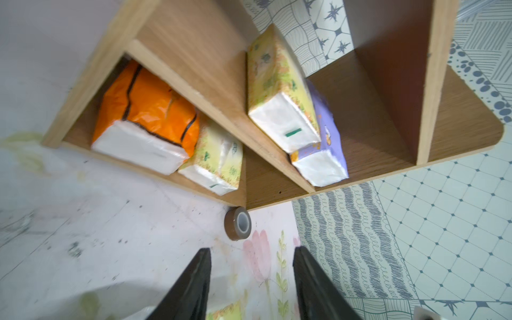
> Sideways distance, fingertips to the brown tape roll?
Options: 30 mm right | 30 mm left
30 mm left
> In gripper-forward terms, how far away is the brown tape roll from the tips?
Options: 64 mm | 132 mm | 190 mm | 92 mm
190 mm
